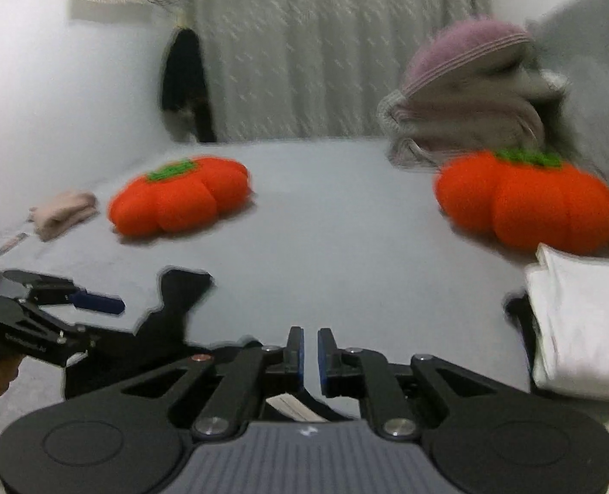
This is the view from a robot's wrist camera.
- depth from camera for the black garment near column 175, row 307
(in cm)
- approximately 41.1cm
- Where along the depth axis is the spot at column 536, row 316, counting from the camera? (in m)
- approximately 0.250m
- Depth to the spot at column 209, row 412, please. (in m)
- approximately 0.060m
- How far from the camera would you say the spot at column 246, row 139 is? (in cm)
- approximately 267.8cm
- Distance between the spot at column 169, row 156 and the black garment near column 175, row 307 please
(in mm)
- approximately 1409mm
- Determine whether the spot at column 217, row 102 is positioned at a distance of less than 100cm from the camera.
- no
